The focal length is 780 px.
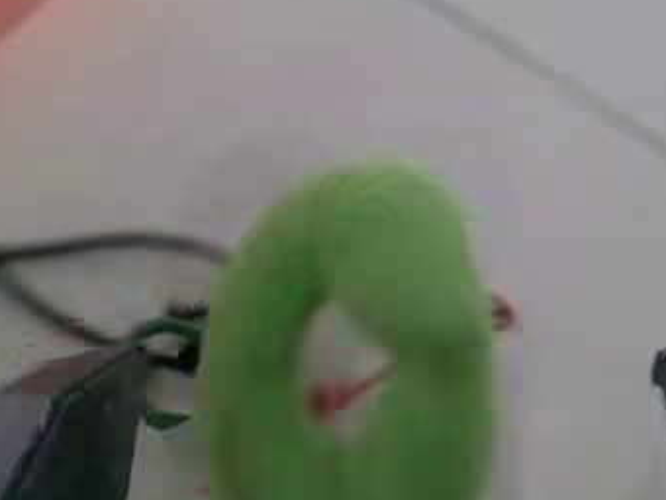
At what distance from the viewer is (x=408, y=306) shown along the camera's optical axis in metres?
0.108

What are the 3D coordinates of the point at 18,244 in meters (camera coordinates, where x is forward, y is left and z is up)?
(0.169, 0.069, 0.001)

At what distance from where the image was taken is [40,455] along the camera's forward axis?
0.067 m

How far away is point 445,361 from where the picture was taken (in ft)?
0.351

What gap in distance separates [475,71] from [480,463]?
167 millimetres

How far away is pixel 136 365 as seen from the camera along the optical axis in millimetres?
98

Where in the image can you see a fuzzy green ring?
(355, 375)

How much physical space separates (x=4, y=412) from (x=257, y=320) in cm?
5.2

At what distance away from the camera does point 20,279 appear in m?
0.164

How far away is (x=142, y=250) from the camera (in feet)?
0.572

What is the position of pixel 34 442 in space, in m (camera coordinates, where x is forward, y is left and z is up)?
(0.068, 0.027, -0.017)

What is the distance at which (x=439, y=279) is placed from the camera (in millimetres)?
110

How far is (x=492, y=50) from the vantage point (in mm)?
261

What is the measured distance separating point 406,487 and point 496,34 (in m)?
0.196
